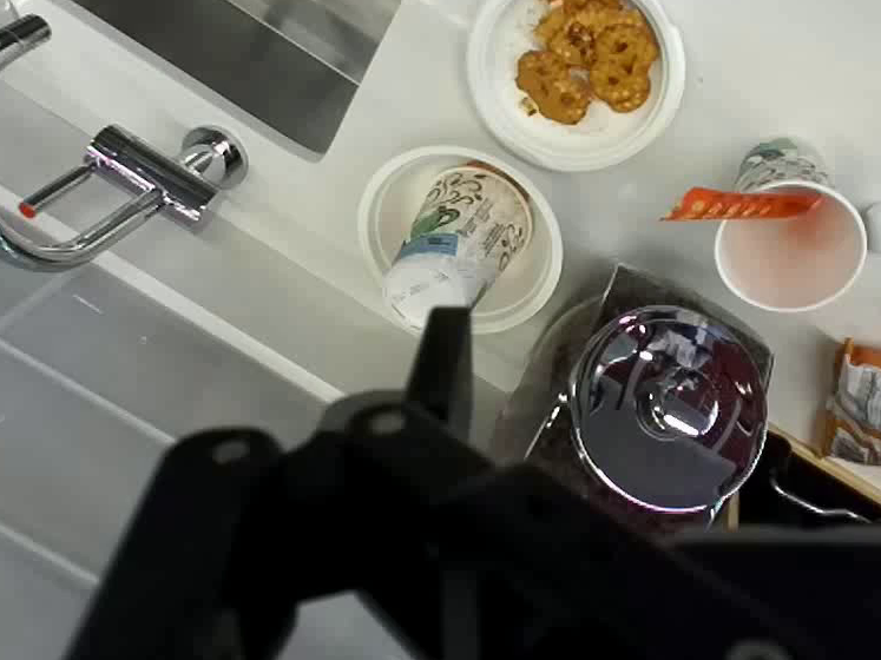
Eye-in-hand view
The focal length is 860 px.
**Question:** Moving the shiny lid toward the bowl located at 587,145: up or down, as seen in the picture?
(A) up
(B) down
**Answer:** A

**Question:** what's the camera-frame offset from the shiny lid located at 666,387 to the orange packet located at 708,204 (left/right, up/down, forward/back)?
(A) right by 2.1 centimeters, up by 12.4 centimeters, back by 3.7 centimeters
(B) left by 2.1 centimeters, down by 12.4 centimeters, back by 3.7 centimeters
(C) right by 2.1 centimeters, down by 12.4 centimeters, back by 3.7 centimeters
(D) left by 2.1 centimeters, up by 12.4 centimeters, back by 3.7 centimeters
**Answer:** A

**Question:** Suppose the fingers open to 10 centimeters. Is the shiny lid too wide to slip between them?
(A) Yes
(B) No
**Answer:** A

